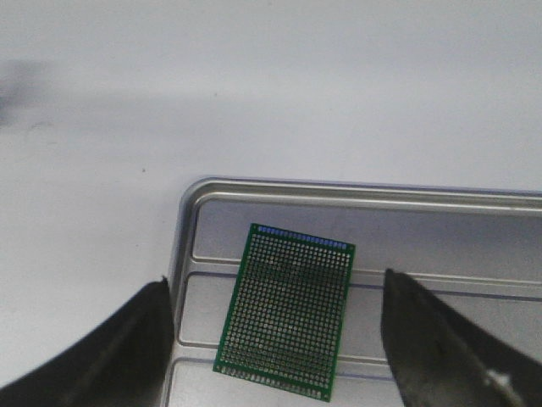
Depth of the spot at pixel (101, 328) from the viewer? 8.8 cm
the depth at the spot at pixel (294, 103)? 27.4 cm
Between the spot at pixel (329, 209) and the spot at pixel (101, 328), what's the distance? 17.1 cm
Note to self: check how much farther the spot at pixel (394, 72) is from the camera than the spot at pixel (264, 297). 5.1 cm
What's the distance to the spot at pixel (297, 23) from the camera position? 29.8 cm
